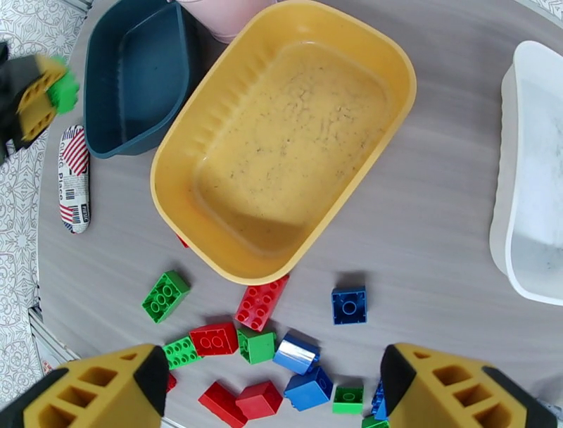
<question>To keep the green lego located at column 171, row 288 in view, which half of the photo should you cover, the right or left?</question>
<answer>right</answer>
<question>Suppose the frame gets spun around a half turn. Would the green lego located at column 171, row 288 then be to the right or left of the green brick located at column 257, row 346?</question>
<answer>right</answer>
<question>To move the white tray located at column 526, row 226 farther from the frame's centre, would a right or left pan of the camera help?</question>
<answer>left</answer>
